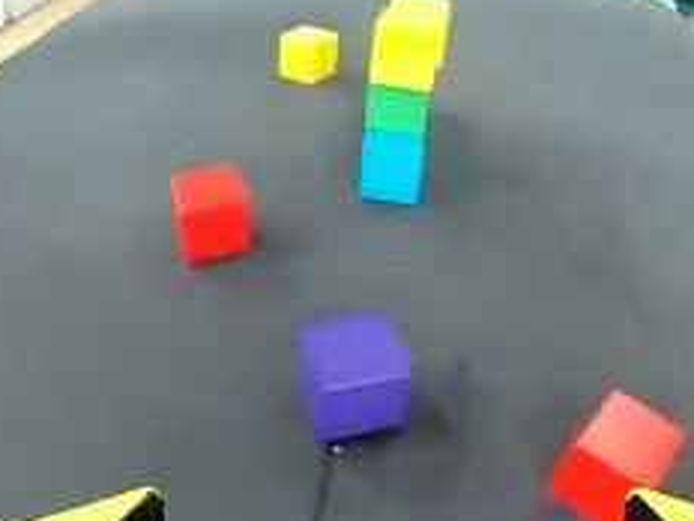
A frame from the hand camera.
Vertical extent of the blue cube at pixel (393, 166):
0.029 metres
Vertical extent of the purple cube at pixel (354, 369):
0.029 metres
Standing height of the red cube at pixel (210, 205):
0.029 metres
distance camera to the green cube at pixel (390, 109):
0.299 metres
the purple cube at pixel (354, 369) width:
0.033 metres
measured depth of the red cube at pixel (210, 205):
0.257 metres
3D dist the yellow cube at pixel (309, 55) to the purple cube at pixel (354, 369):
0.286 metres
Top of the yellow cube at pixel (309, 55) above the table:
0.029 metres
